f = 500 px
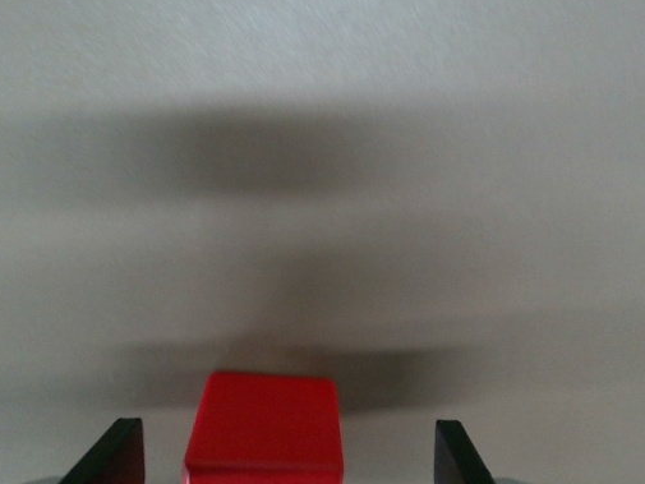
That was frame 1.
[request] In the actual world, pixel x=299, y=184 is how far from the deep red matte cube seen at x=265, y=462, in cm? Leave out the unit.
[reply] 9.1
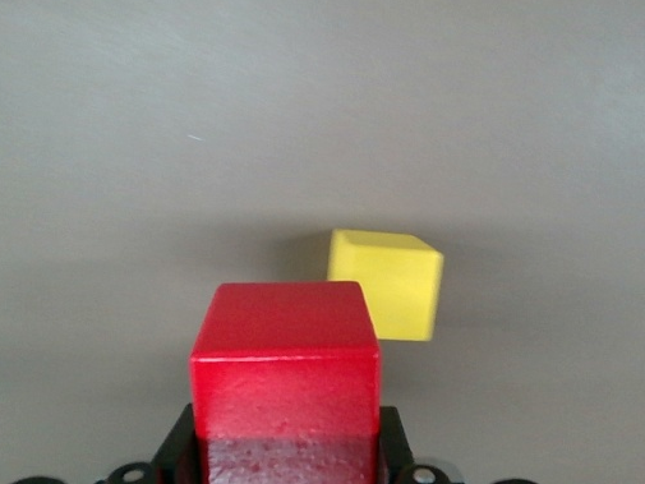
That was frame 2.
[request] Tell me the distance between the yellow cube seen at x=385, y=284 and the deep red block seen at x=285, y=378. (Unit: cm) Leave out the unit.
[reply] 13.3
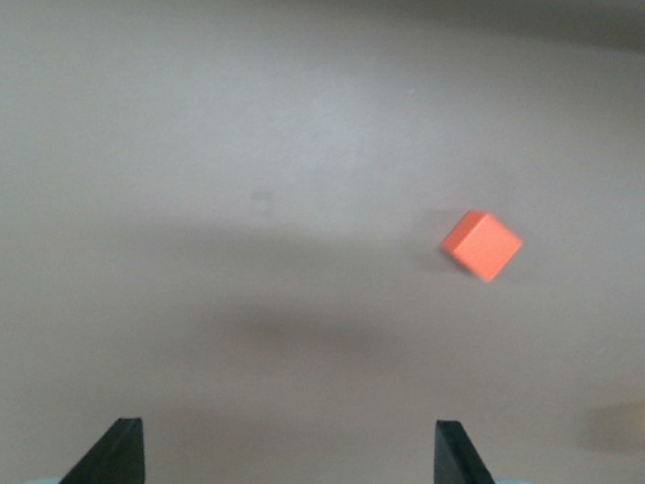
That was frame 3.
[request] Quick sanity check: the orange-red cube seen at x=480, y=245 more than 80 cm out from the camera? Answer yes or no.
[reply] No.
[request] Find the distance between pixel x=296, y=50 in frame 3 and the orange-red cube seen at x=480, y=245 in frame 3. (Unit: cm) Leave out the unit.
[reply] 27.0
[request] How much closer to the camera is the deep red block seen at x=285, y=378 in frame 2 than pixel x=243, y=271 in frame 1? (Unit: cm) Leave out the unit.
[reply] 5.0
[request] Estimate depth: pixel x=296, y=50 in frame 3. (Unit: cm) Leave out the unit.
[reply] 50.1
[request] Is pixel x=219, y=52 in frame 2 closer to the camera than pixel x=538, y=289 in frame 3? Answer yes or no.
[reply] Yes.
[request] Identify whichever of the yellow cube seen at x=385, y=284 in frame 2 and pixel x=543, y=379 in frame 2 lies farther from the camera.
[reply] pixel x=543, y=379 in frame 2
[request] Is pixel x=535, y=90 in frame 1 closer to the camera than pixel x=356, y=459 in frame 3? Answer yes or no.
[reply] Yes.
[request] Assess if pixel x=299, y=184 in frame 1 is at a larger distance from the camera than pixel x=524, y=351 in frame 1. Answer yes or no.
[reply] No.
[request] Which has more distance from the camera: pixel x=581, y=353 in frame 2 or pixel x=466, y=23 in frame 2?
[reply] pixel x=581, y=353 in frame 2
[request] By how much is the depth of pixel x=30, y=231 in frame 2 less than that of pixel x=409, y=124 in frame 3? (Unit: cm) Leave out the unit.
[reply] 23.7
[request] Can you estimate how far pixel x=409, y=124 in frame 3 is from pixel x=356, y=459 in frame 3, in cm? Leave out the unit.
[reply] 38.1
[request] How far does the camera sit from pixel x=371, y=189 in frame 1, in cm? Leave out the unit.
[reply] 17.2
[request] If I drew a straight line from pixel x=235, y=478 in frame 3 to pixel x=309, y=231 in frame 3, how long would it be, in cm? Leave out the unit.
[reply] 30.1
